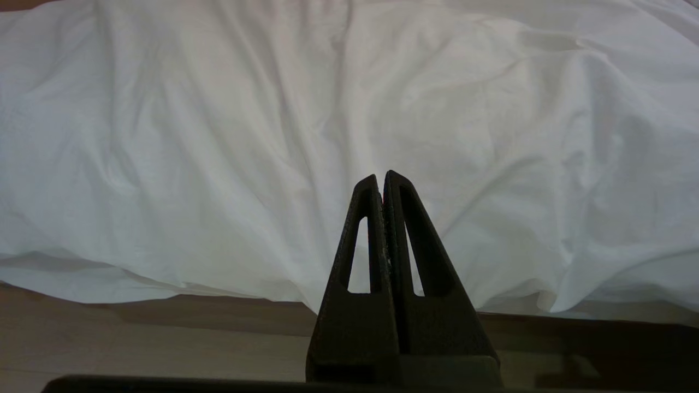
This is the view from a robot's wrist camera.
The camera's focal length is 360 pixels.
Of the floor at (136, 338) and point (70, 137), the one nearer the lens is point (70, 137).
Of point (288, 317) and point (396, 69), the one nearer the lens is point (396, 69).
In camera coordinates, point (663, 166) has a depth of 32.8 centimeters.
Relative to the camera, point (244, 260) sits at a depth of 37.6 centimeters.
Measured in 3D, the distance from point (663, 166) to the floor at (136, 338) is 103.0 centimeters.
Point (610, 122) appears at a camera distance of 34.9 centimeters.
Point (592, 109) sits 36.1 centimeters from the camera.
